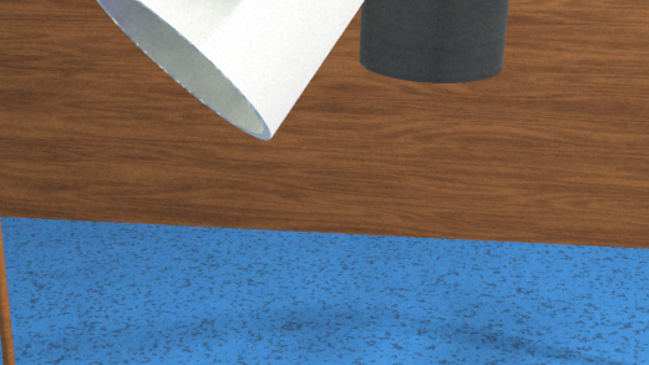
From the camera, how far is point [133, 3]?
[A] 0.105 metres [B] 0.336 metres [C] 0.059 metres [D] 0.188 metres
B
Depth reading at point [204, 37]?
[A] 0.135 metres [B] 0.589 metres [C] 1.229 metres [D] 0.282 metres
D
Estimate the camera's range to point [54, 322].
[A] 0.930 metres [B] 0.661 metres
A
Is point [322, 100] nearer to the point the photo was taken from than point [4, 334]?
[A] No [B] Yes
A
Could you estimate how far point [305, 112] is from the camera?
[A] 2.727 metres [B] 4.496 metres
A
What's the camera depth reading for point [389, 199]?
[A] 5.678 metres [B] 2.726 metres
B
